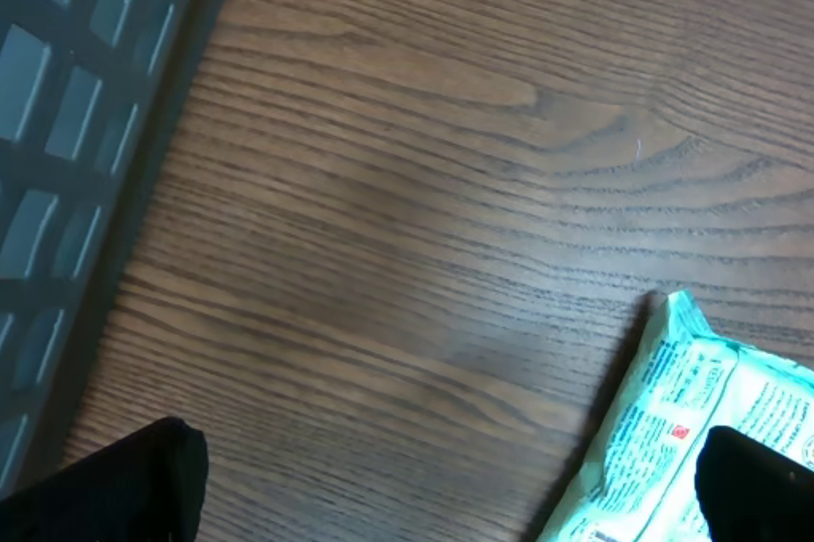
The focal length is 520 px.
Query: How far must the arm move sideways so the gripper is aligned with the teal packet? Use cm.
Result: 9.2 centimetres to the right
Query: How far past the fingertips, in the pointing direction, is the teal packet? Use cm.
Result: 7.4 centimetres
